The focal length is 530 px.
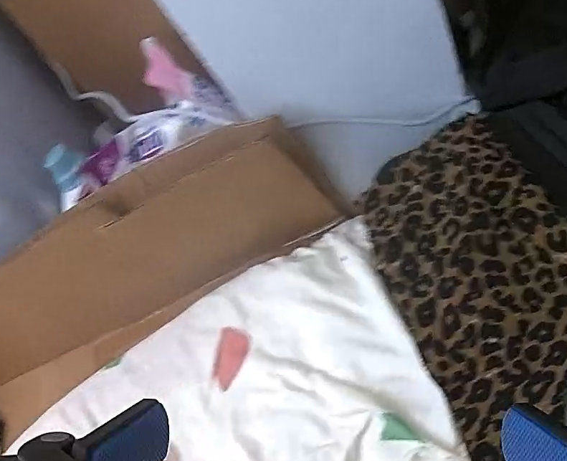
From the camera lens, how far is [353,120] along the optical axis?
1.953ft

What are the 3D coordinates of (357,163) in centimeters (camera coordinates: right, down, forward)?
(8.9, -8.2, 64.6)

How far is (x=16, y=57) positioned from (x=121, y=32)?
0.174 m

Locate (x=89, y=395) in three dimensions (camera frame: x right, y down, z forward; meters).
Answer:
(-0.296, 0.238, 0.738)

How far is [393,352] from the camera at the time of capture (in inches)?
22.19

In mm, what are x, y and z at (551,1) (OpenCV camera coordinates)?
(352, -324, 615)

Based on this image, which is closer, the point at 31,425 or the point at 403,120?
the point at 403,120

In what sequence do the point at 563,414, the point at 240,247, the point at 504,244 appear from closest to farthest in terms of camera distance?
the point at 563,414
the point at 504,244
the point at 240,247

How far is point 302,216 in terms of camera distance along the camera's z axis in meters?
0.678

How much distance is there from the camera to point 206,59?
1.630 ft

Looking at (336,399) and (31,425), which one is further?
(31,425)

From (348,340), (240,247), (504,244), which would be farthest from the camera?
(240,247)

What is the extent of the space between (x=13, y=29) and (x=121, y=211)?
16.33 inches

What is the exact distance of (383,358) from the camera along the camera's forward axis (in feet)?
1.859

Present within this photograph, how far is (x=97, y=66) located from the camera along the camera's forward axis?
2.610 feet

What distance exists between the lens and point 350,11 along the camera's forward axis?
494mm

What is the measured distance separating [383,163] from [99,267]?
1.292 feet

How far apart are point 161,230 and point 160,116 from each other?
0.135 meters

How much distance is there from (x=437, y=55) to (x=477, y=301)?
277 mm

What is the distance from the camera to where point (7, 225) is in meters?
0.681

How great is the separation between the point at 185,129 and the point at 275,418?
0.351 m

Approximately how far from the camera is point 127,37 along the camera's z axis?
77.7cm

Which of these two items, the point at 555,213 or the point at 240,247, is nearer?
the point at 555,213
